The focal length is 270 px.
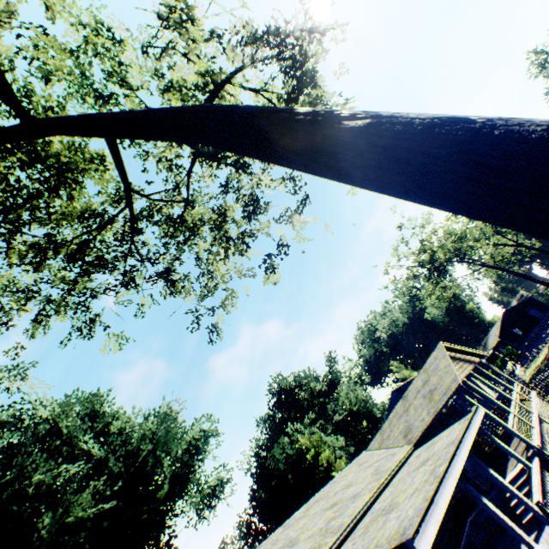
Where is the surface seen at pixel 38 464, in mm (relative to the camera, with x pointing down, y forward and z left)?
(16905, 24422, 21026)

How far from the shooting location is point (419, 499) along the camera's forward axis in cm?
716

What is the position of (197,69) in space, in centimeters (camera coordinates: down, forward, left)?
(-411, 551, 154)

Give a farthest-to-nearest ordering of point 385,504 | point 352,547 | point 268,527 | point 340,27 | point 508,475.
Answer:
point 268,527, point 508,475, point 385,504, point 352,547, point 340,27

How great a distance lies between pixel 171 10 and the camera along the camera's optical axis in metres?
4.78

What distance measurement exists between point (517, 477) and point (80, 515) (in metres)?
32.0

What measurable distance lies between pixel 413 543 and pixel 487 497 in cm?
1134

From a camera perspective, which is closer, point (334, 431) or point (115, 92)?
point (115, 92)

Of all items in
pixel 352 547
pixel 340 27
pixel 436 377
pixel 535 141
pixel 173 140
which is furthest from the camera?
pixel 436 377

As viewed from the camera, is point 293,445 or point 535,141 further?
point 293,445

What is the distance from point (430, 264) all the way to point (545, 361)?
685 inches

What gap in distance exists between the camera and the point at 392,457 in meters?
14.4

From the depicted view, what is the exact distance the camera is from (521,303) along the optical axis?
5562 centimetres

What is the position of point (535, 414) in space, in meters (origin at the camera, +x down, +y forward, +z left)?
(7.72, 15.10, -14.37)

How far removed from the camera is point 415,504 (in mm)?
7051

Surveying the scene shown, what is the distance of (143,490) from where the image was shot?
108 feet

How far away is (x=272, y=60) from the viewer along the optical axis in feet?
22.2

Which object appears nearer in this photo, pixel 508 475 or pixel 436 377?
pixel 508 475

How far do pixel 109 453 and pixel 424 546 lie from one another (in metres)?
37.9

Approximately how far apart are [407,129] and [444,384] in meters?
16.8

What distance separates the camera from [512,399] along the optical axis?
16.2 m

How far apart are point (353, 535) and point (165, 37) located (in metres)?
14.7

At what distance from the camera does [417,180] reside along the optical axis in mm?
1801
